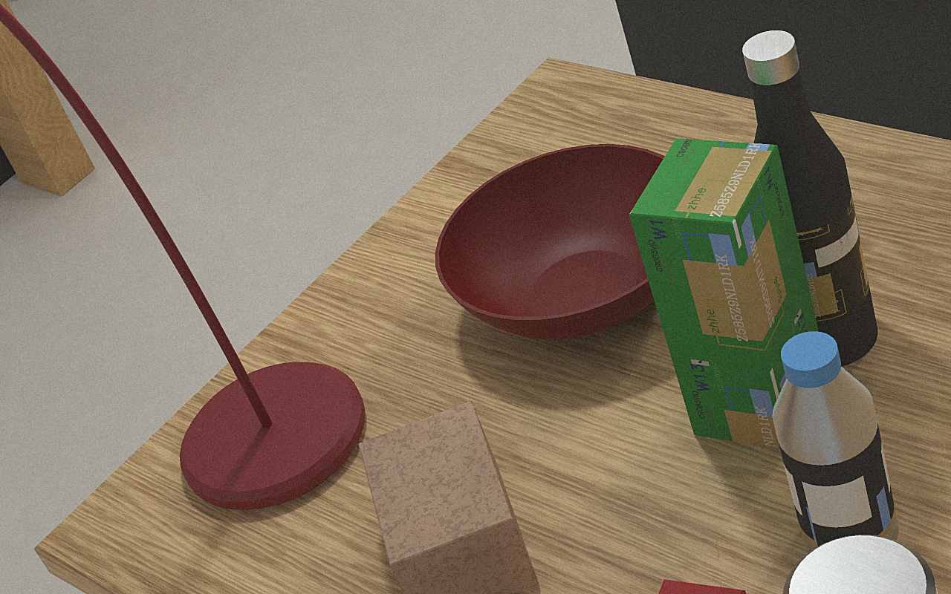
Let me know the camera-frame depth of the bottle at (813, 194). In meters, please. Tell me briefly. Roughly 1.05 meters from the viewpoint.
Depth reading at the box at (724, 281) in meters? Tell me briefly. Somewhere near 1.01 meters.
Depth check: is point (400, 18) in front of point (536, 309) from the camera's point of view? nope
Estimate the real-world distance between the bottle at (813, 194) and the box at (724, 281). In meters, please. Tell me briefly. roughly 0.08 meters
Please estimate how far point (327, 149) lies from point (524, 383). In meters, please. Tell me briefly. Close to 1.61 meters.
